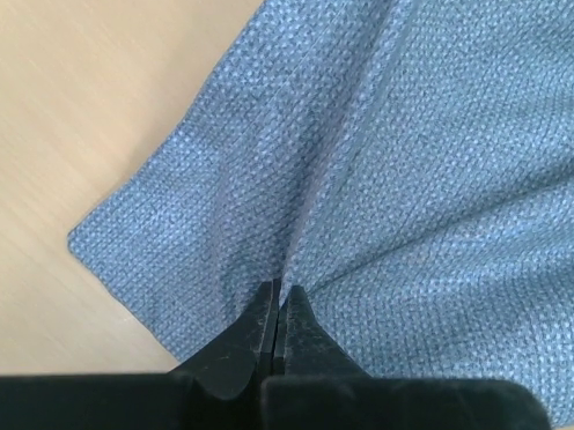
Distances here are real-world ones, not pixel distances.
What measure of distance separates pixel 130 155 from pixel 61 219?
3.7 cm

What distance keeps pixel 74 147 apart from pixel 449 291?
154 mm

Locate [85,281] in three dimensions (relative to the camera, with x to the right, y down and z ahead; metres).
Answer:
(-0.081, 0.027, 0.182)

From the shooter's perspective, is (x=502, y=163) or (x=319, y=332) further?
(x=502, y=163)

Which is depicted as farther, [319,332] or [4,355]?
[4,355]

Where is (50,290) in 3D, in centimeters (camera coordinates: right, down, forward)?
(-9.5, 3.1, 18.2)

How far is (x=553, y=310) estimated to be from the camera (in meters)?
0.157

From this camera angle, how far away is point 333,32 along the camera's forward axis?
6.12 inches

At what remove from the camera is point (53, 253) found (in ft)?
0.594

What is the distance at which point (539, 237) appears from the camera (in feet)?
0.537

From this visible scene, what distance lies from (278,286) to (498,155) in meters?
0.094

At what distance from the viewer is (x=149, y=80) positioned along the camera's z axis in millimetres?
180

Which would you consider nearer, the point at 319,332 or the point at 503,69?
the point at 319,332

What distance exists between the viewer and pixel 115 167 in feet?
0.592

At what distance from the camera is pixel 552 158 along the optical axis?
0.538 ft

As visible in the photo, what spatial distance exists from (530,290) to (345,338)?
0.232 ft

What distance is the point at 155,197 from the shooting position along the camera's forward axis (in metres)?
0.175
